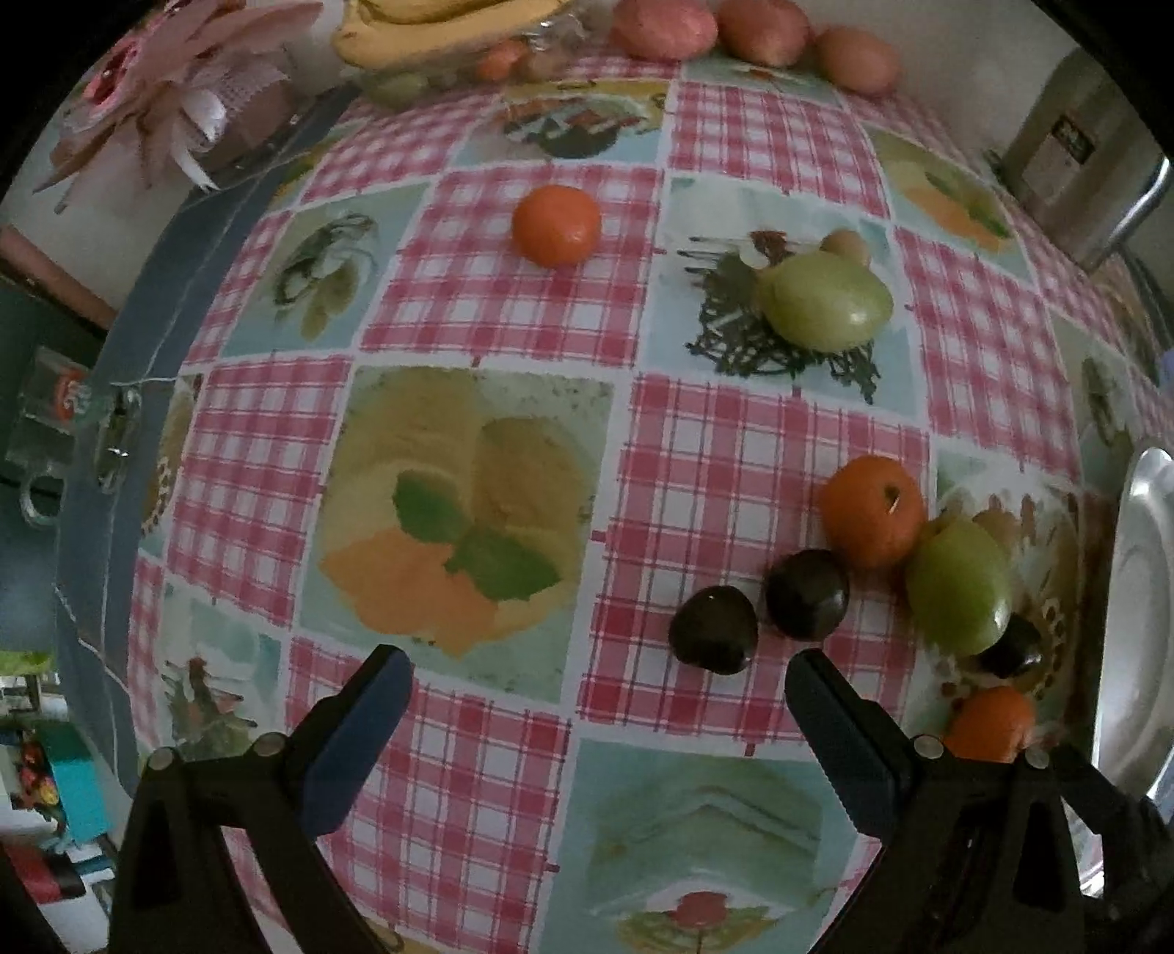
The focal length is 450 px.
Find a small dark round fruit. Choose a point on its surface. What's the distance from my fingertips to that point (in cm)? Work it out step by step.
Where the fingertips would meet: pixel (593, 633), depth ≈ 13.1 cm
Small dark round fruit: pixel (715, 627), depth ≈ 12.3 cm
Ahead = object depth - fingertip depth = 12.3 - 13.1 = -0.8 cm
Right of the fingertips ≈ 3.5 cm
Down from the fingertips ≈ -0.3 cm
Total distance = √(ahead² + right² + down²) = √((-0.8)² + 3.5² + (-0.3)²) = 3.6 cm
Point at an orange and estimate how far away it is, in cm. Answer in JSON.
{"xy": [556, 220], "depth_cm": 14.3}
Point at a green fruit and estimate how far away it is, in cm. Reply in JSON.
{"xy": [825, 303], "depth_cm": 12.4}
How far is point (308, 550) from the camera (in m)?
0.159
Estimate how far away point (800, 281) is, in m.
0.125
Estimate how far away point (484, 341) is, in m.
0.166
